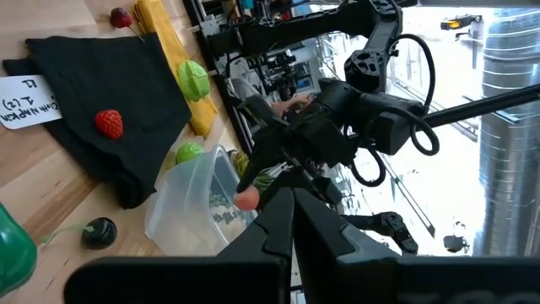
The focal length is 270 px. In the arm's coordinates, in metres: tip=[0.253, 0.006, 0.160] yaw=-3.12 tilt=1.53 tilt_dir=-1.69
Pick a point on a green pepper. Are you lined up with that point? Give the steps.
Green pepper: pixel (18, 246)
Spot straight below the gripper: (7, 273)
Error right in the picture ≈ -0.007 m, ignoring height (the point only appears right of the landing spot because of the viewpoint)
Error up in the picture ≈ 0.010 m
Picture right, in the arm's axes = (cos(yaw), sin(yaw)) = (cos(-3.12), sin(-3.12)) = (-1.000, -0.022)
Picture up, in the arm's axes = (-sin(yaw), cos(yaw)) = (0.022, -1.000)
Move = error right * picture right + error up * picture up = -0.007 * (-1.000, -0.022) + 0.010 * (0.022, -1.000) = (0.007, -0.010) m
Goal = tip + move = (0.253, 0.006) + (0.007, -0.010) = (0.260, -0.004) m
Distance to move = sqrt(0.007^2 + (-0.010)^2) = 0.012 m
Lined up (within 0.02 m)? 0.012 < 0.02, so yes
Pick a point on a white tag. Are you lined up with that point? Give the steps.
White tag: pixel (29, 105)
Spot straight below the gripper: (7, 273)
Error right in the picture ≈ -0.063 m, ignoring height (the point only appears right of the landing spot because of the viewpoint)
Error up in the picture ≈ 0.104 m
Picture right, in the arm's axes = (cos(yaw), sin(yaw)) = (cos(-3.12), sin(-3.12)) = (-1.000, -0.022)
Picture up, in the arm's axes = (-sin(yaw), cos(yaw)) = (0.022, -1.000)
Move = error right * picture right + error up * picture up = -0.063 * (-1.000, -0.022) + 0.104 * (0.022, -1.000) = (0.065, -0.103) m
Goal = tip + move = (0.253, 0.006) + (0.065, -0.103) = (0.318, -0.097) m
Distance to move = sqrt(0.065^2 + (-0.103)^2) = 0.122 m
Lined up (within 0.02 m)? 0.122 >= 0.02, so no
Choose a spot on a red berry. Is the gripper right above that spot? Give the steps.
Red berry: pixel (107, 119)
Spot straight below the gripper: (7, 273)
Error right in the picture ≈ -0.028 m, ignoring height (the point only appears right of the landing spot because of the viewpoint)
Error up in the picture ≈ 0.154 m
Picture right, in the arm's axes = (cos(yaw), sin(yaw)) = (cos(-3.12), sin(-3.12)) = (-1.000, -0.022)
Picture up, in the arm's axes = (-sin(yaw), cos(yaw)) = (0.022, -1.000)
Move = error right * picture right + error up * picture up = -0.028 * (-1.000, -0.022) + 0.154 * (0.022, -1.000) = (0.031, -0.153) m
Goal = tip + move = (0.253, 0.006) + (0.031, -0.153) = (0.284, -0.147) m
Distance to move = sqrt(0.031^2 + (-0.153)^2) = 0.156 m
Lined up (within 0.02 m)? 0.156 >= 0.02, so no
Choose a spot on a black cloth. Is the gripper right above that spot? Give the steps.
Black cloth: pixel (107, 74)
Spot straight below the gripper: (7, 273)
Error right in the picture ≈ -0.063 m, ignoring height (the point only appears right of the landing spot because of the viewpoint)
Error up in the picture ≈ 0.208 m
Picture right, in the arm's axes = (cos(yaw), sin(yaw)) = (cos(-3.12), sin(-3.12)) = (-1.000, -0.022)
Picture up, in the arm's axes = (-sin(yaw), cos(yaw)) = (0.022, -1.000)
Move = error right * picture right + error up * picture up = -0.063 * (-1.000, -0.022) + 0.208 * (0.022, -1.000) = (0.068, -0.207) m
Goal = tip + move = (0.253, 0.006) + (0.068, -0.207) = (0.321, -0.201) m
Distance to move = sqrt(0.068^2 + (-0.207)^2) = 0.218 m
Lined up (within 0.02 m)? 0.218 >= 0.02, so no
